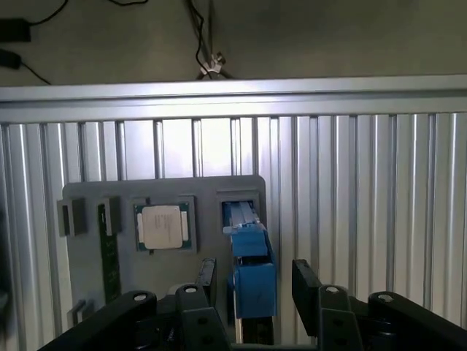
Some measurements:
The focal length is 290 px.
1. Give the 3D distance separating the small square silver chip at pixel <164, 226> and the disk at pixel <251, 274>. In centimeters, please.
15.8
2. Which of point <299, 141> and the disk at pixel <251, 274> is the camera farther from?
point <299, 141>
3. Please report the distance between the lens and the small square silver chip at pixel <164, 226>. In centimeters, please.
27.5
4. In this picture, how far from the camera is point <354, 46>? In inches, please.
43.1
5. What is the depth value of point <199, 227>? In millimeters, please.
289
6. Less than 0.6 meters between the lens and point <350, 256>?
Yes.
